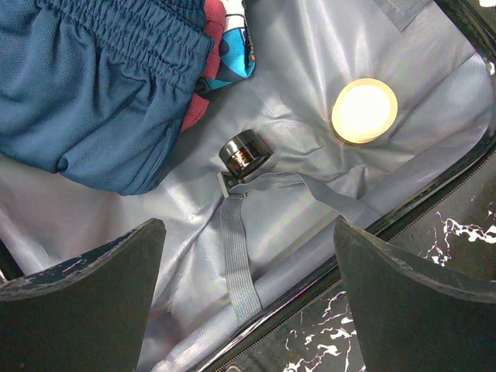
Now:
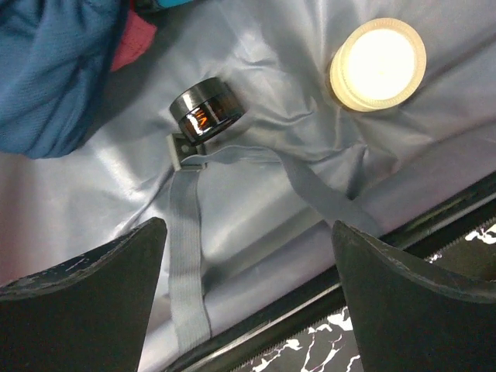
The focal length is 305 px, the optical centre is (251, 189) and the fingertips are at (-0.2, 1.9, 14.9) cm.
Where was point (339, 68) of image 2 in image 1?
[337, 113]
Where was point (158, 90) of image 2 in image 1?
[208, 144]
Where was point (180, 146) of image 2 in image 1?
[227, 181]
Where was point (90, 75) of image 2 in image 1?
[172, 131]
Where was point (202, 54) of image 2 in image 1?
[239, 116]
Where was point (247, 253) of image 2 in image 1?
[283, 253]
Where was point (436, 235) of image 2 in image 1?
[416, 209]
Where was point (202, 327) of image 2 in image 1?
[254, 304]
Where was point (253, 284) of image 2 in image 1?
[290, 267]
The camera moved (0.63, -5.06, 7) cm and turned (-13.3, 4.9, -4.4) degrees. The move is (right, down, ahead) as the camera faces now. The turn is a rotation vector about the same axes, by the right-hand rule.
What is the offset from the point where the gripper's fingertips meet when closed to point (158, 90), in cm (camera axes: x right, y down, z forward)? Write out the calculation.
Match in image 1: (208, 144)
Lens distortion: small
With the camera's turn undone = (208, 144) rotated by (13.3, -4.9, 4.4) degrees = (184, 62)
Disparity in y = 62 - 90 = -28 px
Pixels from centre = 62 - 189 = -127 px
Depth = (focal length * move down - pixels from centre * move ahead) / disparity = (305 * (-5.06) - (-127) * 7) / (-28) = (-1543.3 - (-889)) / (-28) = -654.3 / (-28) = 23.4 cm
Right of the camera = (x - centre x) * depth / focal length = (158 - 251) * 23.4 / 305 = -7.1 cm
Down from the camera = (y - centre y) * depth / focal length = (90 - 189) * 23.4 / 305 = -7.6 cm
From the fingertips = (right, down, depth) - fingertips = (-7.1, -7.6, 23.4) - (-0.2, 1.9, 14.9) = (-6.9, -9.5, 8.5) cm
If I closed now, would that point be between the fingertips? no
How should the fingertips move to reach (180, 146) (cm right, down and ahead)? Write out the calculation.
Match in image 1: (227, 181)
Lens distortion: small
With the camera's turn undone = (227, 181) rotated by (13.3, -4.9, 4.4) degrees = (203, 105)
Disparity in y = 105 - 146 = -41 px
Pixels from centre = 105 - 189 = -84 px
Depth = (focal length * move down - pixels from centre * move ahead) / disparity = (305 * (-5.06) - (-84) * 7) / (-41) = (-1543.3 - (-588)) / (-41) = -955.3 / (-41) = 23.3 cm
Right of the camera = (x - centre x) * depth / focal length = (180 - 251) * 23.3 / 305 = -5.4 cm
Down from the camera = (y - centre y) * depth / focal length = (146 - 189) * 23.3 / 305 = -3.3 cm
From the fingertips = (right, down, depth) - fingertips = (-5.4, -3.3, 23.3) - (-0.2, 1.9, 14.9) = (-5.2, -5.2, 8.4) cm
If I closed now, would that point be between the fingertips? no
